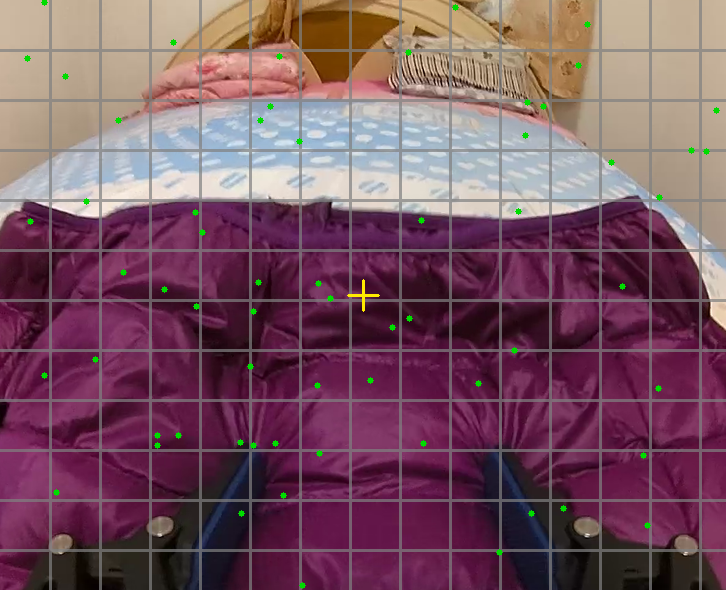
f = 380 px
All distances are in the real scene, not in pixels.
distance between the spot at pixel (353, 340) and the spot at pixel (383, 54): 1.642 m
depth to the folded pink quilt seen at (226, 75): 1.071 m
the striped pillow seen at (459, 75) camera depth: 1.210 m
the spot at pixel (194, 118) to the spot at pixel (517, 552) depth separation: 0.747 m
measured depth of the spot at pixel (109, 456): 0.091 m
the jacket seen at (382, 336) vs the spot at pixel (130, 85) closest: The jacket seen at (382, 336)
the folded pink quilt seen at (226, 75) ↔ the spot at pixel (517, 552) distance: 1.394 m
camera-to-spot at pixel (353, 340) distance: 0.145 m
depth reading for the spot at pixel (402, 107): 0.899 m
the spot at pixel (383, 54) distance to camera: 1.386 m
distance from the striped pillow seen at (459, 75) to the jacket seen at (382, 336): 1.409 m
